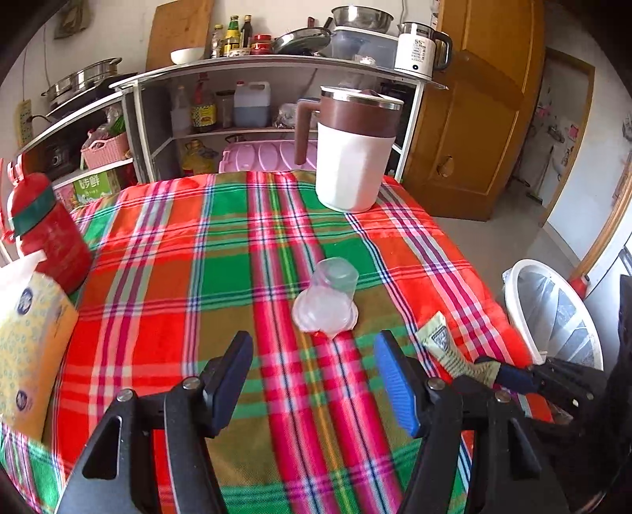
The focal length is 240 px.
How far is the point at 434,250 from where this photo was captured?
0.24 meters

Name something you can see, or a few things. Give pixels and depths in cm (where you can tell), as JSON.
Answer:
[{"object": "plaid tablecloth", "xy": [178, 276], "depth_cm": 18.6}, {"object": "wooden door", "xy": [485, 118], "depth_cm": 81.4}, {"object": "tissue pack", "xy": [27, 340]}, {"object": "clear plastic cup", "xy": [328, 296]}, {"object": "red bottle", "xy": [47, 233]}]

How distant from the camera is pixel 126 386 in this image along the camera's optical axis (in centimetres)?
11.5

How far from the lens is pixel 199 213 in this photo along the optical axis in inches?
9.72

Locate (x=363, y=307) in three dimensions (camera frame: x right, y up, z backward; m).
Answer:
(0.039, -0.027, -0.182)

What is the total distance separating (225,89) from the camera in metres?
0.81

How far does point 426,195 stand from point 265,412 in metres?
1.30

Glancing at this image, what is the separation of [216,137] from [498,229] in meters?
1.83

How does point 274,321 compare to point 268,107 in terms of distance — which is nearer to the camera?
point 274,321

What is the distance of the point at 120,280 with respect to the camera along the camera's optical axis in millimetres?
173

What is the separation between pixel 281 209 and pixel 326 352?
0.17 meters

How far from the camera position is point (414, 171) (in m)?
1.05

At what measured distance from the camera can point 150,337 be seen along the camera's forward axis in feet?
0.47

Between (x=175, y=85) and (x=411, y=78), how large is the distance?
3.183 feet

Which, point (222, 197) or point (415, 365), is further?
point (222, 197)

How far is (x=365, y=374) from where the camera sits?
0.15m

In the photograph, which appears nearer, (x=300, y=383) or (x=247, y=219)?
(x=300, y=383)

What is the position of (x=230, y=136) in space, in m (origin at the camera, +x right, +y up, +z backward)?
(-0.387, 0.635, -0.966)
